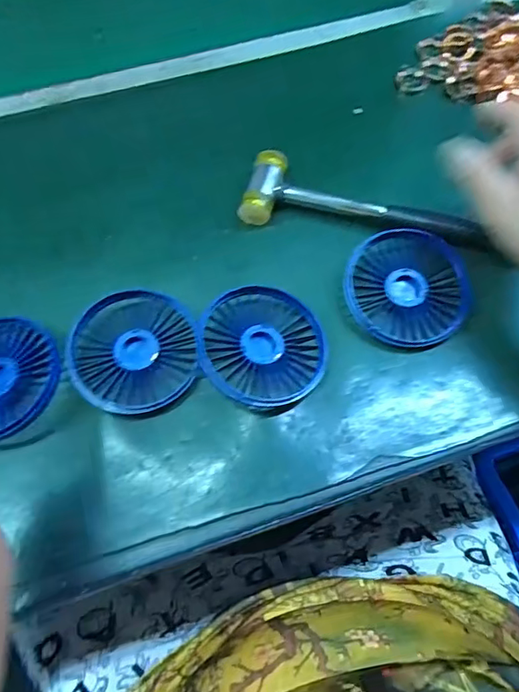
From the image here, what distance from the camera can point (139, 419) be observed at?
0.33 metres

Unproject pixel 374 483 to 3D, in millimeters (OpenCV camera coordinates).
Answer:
(74, 88, 317)

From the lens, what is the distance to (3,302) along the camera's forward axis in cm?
36.2

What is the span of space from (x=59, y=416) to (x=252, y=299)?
15.3cm

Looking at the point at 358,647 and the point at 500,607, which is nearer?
the point at 358,647

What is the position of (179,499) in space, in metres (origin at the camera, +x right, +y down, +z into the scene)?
(-0.050, 0.096, 0.311)

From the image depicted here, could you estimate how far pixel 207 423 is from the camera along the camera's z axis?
33.0 cm

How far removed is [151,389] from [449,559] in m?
0.34

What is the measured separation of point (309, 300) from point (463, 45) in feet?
1.00

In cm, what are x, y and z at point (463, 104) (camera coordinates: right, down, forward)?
(18.5, -21.9, 45.0)

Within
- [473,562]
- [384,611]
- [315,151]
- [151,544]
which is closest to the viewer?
[151,544]

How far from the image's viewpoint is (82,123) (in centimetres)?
44.4

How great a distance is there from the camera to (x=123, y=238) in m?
0.39

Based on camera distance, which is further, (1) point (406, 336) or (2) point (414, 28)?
(2) point (414, 28)

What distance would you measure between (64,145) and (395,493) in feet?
1.59

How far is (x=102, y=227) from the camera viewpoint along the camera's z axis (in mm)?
395

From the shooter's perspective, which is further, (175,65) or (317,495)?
(175,65)

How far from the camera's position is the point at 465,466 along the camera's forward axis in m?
0.58

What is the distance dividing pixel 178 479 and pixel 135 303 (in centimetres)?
12.8

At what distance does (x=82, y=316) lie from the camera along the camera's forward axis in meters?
0.35

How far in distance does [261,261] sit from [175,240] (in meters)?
0.07

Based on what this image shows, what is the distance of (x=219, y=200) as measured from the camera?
0.40 metres

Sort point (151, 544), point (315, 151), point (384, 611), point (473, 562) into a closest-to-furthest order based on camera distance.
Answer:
point (151, 544) → point (384, 611) → point (315, 151) → point (473, 562)
